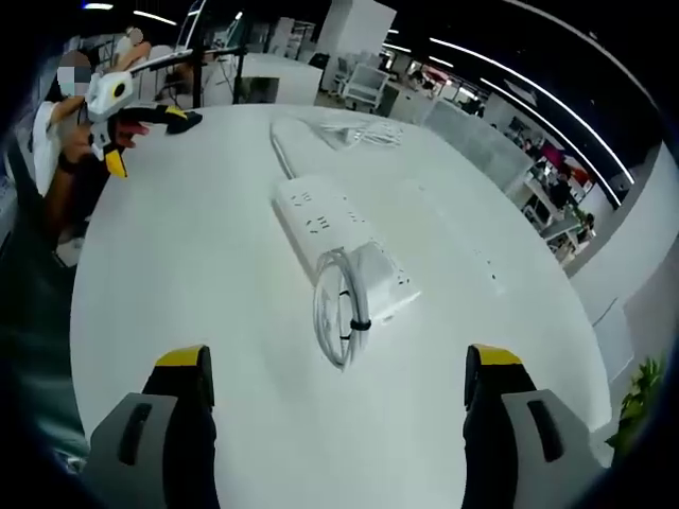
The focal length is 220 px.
> Who's farther from the camera here, pixel (289, 259) or pixel (263, 385)?
a: pixel (289, 259)
b: pixel (263, 385)
a
> Need depth of pixel (415, 314) from the camera.
a: 15.5 centimetres
b: 23.5 centimetres
c: 53.9 centimetres
d: 35.6 centimetres
b
> Who's farther from the camera here, pixel (485, 323) or pixel (520, 308)?
a: pixel (520, 308)
b: pixel (485, 323)
a
> What distance separates pixel (253, 421) from the camera?
a: 6.9 centimetres
b: 12.9 centimetres
c: 3.7 centimetres
b
